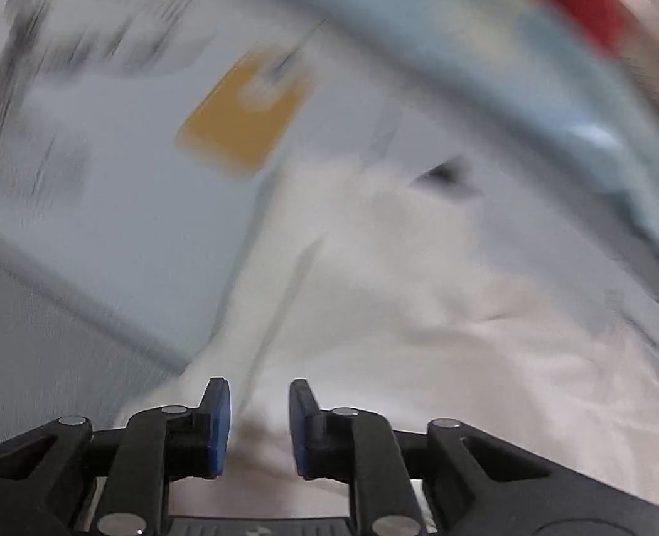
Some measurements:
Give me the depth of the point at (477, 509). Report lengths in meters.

Roughly 0.064 meters.

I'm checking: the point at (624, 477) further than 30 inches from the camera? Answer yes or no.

no

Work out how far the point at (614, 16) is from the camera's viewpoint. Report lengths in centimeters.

52.2 centimeters, roughly.

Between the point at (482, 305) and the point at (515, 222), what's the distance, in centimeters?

Approximately 12.2 centimeters.

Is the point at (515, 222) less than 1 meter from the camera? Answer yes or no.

yes

